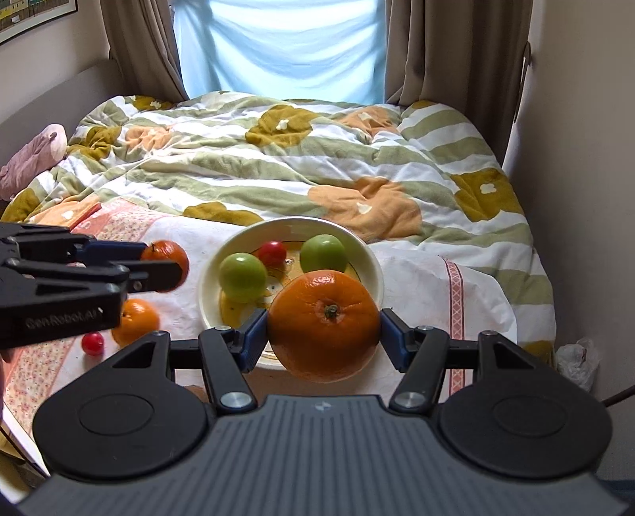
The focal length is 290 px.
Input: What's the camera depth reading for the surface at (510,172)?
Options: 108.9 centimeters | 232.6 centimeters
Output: 108.9 centimeters
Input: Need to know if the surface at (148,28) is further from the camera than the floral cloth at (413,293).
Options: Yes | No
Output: Yes
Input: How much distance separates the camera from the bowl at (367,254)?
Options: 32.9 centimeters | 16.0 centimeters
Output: 32.9 centimeters
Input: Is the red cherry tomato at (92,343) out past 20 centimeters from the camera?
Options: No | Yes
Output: Yes
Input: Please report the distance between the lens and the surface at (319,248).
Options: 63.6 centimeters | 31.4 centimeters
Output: 31.4 centimeters
